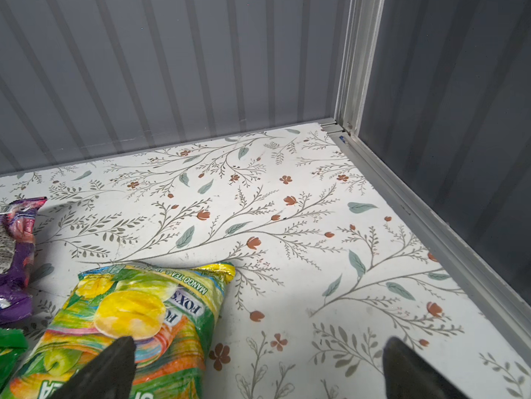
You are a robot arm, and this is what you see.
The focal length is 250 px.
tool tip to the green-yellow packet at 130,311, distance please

Roughly 124 millimeters

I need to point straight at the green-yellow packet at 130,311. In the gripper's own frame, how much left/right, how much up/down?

89 millimeters left, then 54 millimeters down

